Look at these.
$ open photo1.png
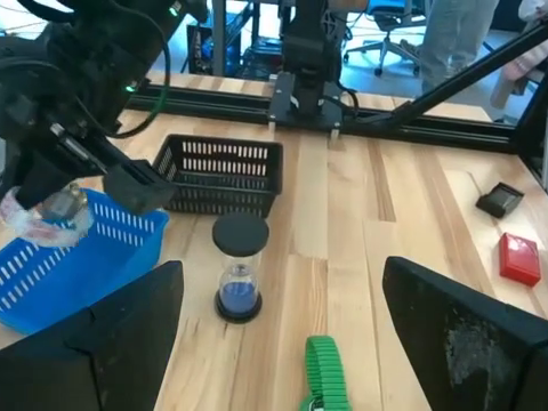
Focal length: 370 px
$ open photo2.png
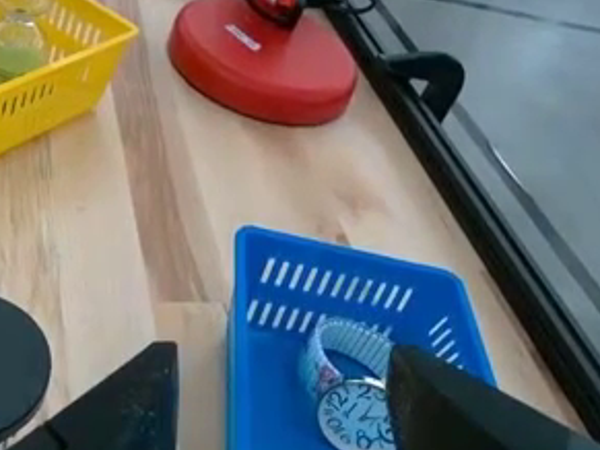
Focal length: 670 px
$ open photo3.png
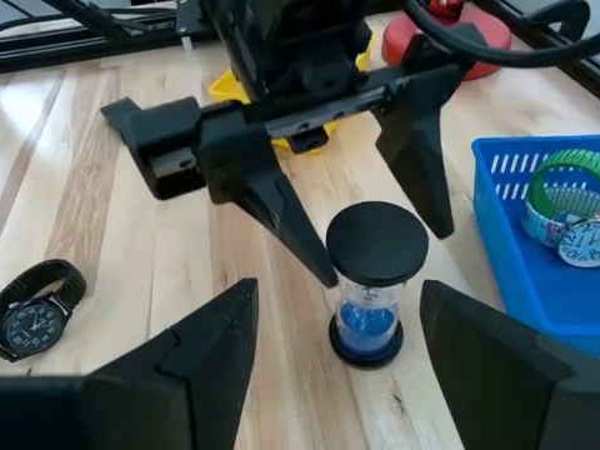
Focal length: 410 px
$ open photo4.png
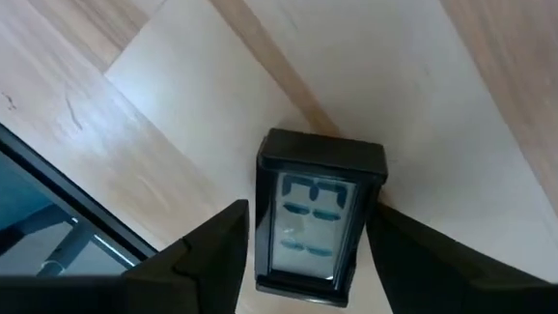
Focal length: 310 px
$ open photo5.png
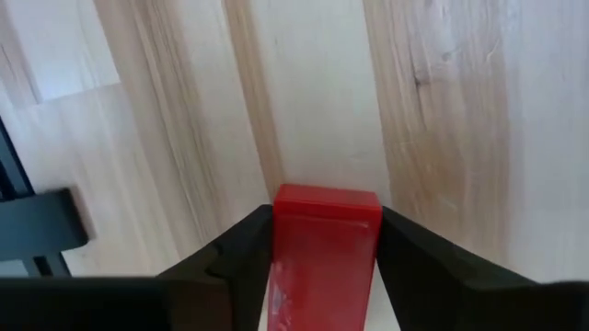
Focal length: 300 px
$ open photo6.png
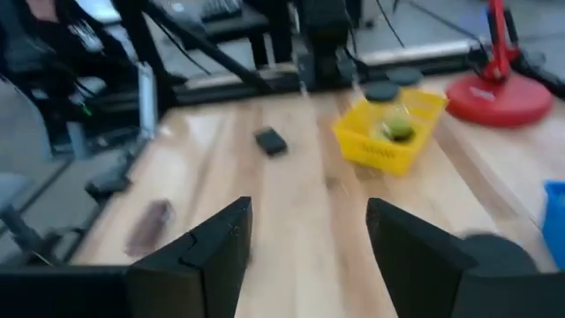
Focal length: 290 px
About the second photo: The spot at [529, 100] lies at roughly 2.991 m from the camera.
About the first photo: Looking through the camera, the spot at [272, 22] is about 3.226 m away.
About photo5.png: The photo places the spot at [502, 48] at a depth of 0.082 m.
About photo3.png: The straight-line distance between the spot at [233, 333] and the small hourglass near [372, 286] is 0.107 m.
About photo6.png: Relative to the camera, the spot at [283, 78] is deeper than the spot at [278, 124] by 0.113 m.
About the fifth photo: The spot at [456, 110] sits 0.087 m from the camera.
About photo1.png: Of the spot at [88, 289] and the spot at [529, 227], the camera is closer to the spot at [88, 289].
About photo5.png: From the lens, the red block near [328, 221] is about 0.089 m away.
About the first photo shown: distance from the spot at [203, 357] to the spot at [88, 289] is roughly 0.137 m
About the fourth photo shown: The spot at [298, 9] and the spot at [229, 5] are 0.019 m apart.
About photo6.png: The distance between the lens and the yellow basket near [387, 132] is 0.409 m.
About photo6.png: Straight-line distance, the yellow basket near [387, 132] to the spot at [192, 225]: 0.296 m.
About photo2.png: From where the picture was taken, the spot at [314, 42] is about 0.538 m away.
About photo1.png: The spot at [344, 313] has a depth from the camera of 0.363 m.
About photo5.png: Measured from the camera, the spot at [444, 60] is 0.084 m away.
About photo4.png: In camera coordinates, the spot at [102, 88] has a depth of 0.106 m.
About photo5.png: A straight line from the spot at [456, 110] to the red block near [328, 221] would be 0.050 m long.
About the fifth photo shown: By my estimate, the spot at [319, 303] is 0.097 m from the camera.
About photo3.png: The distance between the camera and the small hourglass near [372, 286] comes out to 0.177 m.
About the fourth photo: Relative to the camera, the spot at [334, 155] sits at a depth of 0.091 m.
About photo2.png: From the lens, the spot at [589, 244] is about 2.285 m away.
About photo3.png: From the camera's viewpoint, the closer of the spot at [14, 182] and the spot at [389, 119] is the spot at [389, 119].
